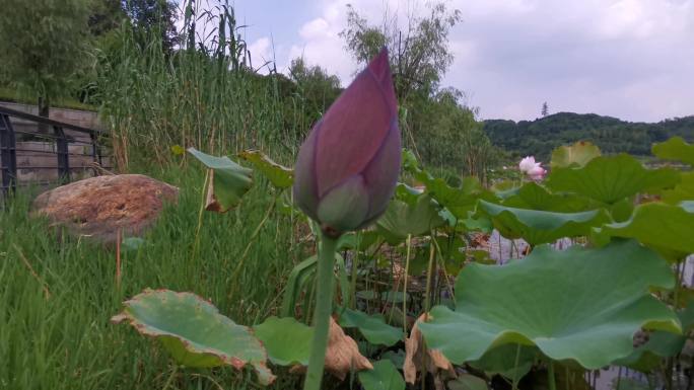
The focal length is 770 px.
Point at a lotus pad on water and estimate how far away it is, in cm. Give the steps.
Pixel: (557, 305)
Edges: (419, 325), (673, 285)
Size in the image = sqrt((673 - 419)^2 + (325 - 285)^2) = 257 px
Physical size: about 40.7 cm
Distance = focal length * physical size / size in the image = 770 * 40.7 / 257 = 121.9 cm
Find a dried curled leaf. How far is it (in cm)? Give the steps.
Pixel: (194, 331)
Edges: (127, 301), (273, 376)
Size in the image = sqrt((273 - 127)^2 + (376 - 301)^2) = 164 px
Physical size: about 26.6 cm
Distance = focal length * physical size / size in the image = 770 * 26.6 / 164 = 124.9 cm
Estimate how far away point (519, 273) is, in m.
1.30
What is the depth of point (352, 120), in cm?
86.1
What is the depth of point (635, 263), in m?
1.22
